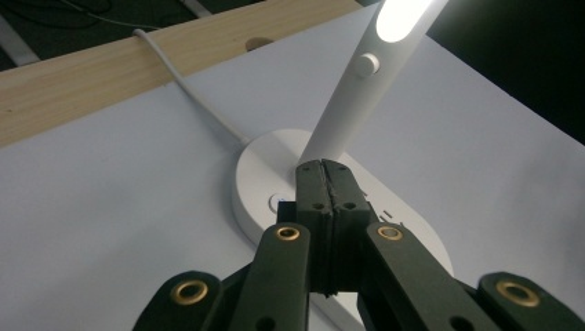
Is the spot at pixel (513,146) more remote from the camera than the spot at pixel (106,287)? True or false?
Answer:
True.
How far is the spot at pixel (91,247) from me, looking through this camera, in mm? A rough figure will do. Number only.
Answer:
186
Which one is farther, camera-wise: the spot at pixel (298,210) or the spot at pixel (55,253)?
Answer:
spot at pixel (55,253)
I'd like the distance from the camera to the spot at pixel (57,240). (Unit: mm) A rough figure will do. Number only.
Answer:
183
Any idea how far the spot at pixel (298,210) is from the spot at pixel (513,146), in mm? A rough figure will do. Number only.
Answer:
400
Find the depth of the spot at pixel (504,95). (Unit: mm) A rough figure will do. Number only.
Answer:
430
